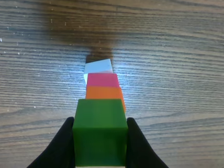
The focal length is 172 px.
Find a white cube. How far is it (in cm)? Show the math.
Position in the image: (98, 66)
Edges: (83, 73), (111, 66)
Size in the image = sqrt((111 - 83)**2 + (73 - 66)**2) = 29 px
Real size ~ 2.7 cm
Distance from the camera = focal length * real size / size in the image = 172 * 2.7 / 29 = 16.0 cm
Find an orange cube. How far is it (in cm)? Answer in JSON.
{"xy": [106, 93], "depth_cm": 11.8}
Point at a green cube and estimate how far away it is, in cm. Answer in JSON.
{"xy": [99, 121], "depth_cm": 8.3}
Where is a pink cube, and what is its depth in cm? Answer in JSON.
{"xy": [102, 79], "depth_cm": 13.7}
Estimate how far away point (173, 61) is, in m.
0.174
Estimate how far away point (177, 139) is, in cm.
21.9
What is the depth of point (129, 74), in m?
0.180
